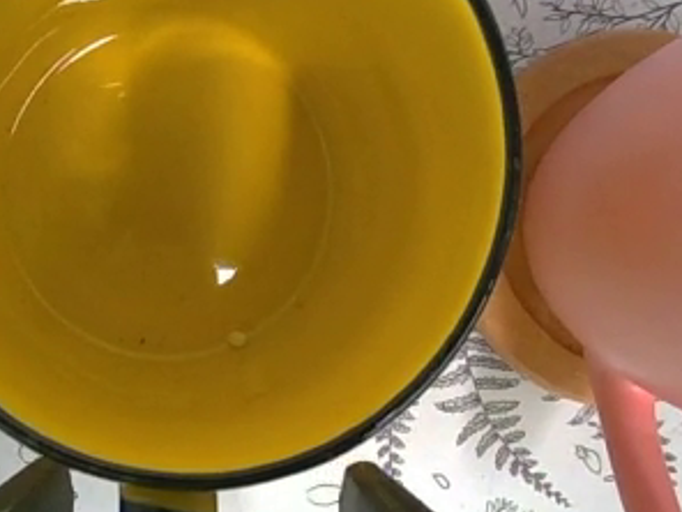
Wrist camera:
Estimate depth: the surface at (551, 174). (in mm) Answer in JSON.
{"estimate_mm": 203}
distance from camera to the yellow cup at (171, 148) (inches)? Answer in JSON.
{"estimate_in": 7.2}
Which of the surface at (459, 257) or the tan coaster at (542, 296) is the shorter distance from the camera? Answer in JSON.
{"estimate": "surface at (459, 257)"}
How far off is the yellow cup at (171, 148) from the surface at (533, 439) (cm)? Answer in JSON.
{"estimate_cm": 11.7}
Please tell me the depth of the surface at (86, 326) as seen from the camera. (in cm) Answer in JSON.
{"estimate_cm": 17.6}
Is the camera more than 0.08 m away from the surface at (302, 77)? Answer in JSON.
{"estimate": true}
